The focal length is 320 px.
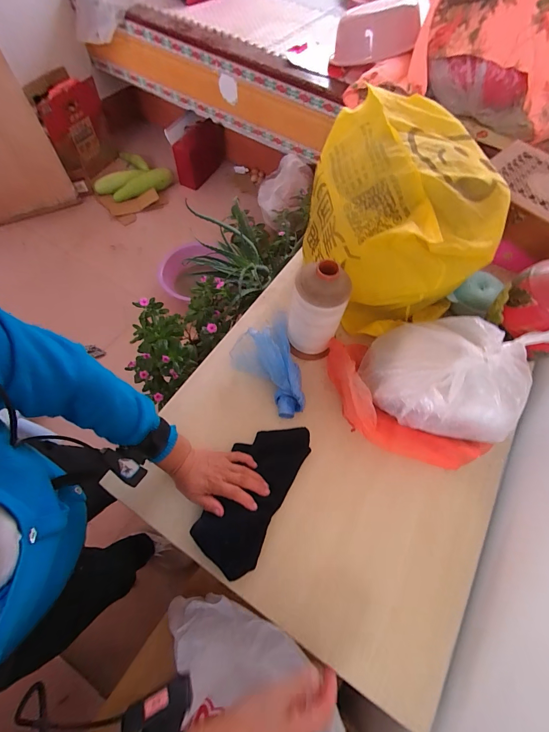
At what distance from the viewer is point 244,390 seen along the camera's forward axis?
618 mm

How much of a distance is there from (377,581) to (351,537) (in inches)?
2.64

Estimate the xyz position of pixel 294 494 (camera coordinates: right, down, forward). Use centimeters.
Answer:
(3.6, 23.0, 56.7)

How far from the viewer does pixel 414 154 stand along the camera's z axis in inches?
20.26

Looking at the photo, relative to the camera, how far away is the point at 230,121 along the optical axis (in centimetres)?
183.3

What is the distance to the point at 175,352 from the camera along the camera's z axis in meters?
0.906

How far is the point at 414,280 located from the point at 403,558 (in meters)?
0.448

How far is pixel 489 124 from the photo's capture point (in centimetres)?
120.5

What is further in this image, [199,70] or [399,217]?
[199,70]

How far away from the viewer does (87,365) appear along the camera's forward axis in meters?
0.386

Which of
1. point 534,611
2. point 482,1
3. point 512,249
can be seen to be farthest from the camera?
point 482,1

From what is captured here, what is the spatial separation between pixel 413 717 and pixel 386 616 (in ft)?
0.370

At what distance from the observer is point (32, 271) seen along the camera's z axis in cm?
175.7

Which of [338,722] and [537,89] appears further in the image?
[537,89]

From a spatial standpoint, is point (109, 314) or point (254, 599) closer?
point (254, 599)

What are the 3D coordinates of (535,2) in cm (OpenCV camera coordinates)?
(79.4, -110.7, 96.5)

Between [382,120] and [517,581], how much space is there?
805mm

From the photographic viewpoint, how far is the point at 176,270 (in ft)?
5.504

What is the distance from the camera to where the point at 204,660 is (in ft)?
1.713

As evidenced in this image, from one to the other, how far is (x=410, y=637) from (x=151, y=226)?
216.6 cm

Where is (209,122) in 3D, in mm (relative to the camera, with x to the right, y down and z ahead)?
(-435, -1630, 2118)

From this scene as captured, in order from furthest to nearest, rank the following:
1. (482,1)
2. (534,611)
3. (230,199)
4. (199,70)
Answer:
(230,199) → (199,70) → (482,1) → (534,611)

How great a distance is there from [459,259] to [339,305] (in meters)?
0.199
